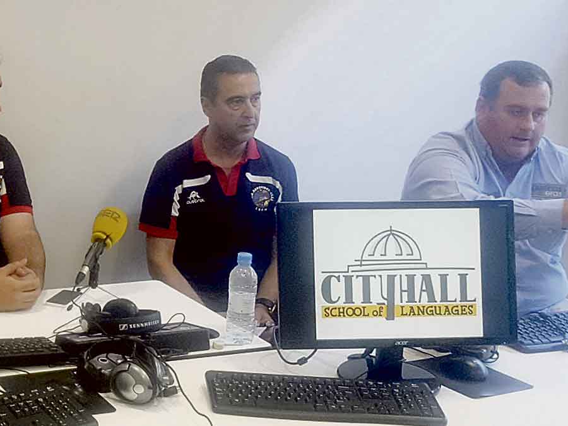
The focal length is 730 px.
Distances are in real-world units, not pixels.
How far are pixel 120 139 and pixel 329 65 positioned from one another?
0.97 m

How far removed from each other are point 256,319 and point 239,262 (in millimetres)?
702

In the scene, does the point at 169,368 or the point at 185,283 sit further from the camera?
the point at 185,283

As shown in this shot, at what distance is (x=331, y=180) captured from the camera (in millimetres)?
3320

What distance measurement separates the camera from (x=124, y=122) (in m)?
2.94

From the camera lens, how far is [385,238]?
5.30 feet

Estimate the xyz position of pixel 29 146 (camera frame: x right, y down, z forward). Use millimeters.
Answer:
(-981, -258, 2815)

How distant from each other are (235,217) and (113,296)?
2.41 feet

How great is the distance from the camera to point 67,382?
1563 mm

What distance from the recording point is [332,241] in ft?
5.26

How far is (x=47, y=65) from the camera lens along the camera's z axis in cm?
278

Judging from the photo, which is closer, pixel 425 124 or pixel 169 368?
pixel 169 368

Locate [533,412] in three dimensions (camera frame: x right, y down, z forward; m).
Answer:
(0.51, 0.41, 1.50)

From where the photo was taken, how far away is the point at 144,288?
94.2 inches

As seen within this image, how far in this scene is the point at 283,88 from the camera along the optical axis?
3159 mm

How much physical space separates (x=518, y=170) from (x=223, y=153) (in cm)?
111

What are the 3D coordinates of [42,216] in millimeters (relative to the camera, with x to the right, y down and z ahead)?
(-957, 12, 2890)

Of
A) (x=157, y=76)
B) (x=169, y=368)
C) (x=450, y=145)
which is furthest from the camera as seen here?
(x=157, y=76)

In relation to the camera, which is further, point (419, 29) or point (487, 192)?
point (419, 29)

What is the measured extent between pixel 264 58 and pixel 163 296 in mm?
1259

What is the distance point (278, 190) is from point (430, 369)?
4.45 feet

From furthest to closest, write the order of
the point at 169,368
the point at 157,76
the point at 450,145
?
the point at 157,76
the point at 450,145
the point at 169,368

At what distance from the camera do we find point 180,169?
2.82 meters
